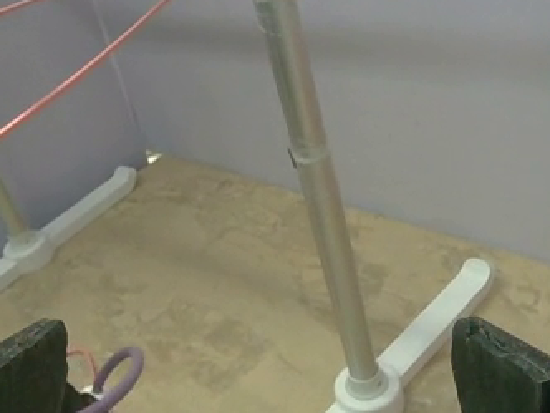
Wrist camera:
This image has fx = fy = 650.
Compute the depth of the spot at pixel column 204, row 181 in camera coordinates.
~90.4 centimeters
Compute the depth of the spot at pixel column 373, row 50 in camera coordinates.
~66.3 centimeters
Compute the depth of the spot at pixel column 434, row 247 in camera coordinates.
~70.3 centimeters
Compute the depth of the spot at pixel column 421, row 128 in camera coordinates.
~67.2 centimeters
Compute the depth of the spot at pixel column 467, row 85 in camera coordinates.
~61.5 centimeters
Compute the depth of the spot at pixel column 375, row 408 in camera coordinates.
~51.8 centimeters
